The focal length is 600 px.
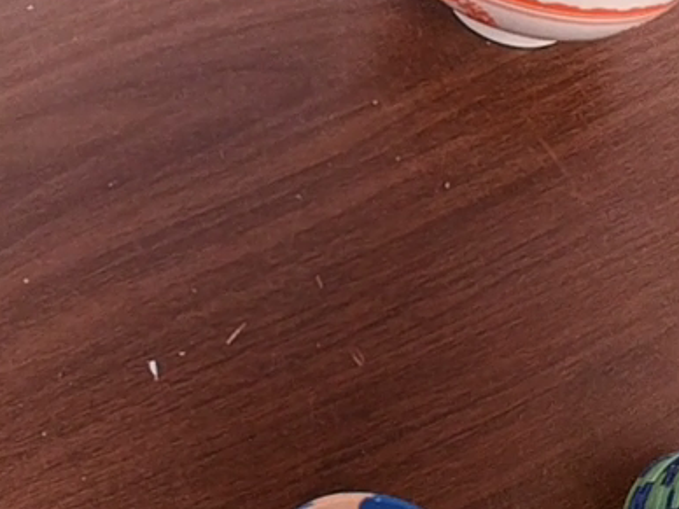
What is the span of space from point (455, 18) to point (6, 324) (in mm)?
177

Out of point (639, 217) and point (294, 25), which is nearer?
point (639, 217)

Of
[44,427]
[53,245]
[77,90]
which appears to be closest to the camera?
[44,427]

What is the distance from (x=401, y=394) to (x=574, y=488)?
0.169ft

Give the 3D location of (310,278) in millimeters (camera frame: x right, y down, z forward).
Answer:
(-8, 6, 158)

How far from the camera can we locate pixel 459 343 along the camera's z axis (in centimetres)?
15.0

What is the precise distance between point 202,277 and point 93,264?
0.033 m

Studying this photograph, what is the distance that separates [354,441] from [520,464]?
42 mm

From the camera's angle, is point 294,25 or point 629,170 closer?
point 629,170

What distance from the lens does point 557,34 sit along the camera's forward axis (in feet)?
0.491

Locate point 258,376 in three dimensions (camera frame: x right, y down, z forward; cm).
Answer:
(-2.1, 3.1, 14.8)

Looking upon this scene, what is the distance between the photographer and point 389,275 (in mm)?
158

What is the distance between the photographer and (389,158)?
0.172m

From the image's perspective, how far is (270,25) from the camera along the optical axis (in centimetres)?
19.3

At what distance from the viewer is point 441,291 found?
0.156m

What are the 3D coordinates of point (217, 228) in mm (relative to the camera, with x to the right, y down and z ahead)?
(-34, -7, 164)

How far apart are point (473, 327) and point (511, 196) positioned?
42 millimetres

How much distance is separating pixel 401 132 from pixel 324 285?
0.176 ft

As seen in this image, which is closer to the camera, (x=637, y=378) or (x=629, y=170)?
(x=637, y=378)

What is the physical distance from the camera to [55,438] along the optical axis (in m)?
0.141

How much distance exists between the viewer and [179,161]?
0.564ft

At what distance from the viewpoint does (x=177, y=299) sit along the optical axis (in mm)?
156

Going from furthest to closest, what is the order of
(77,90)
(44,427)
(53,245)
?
(77,90) > (53,245) > (44,427)
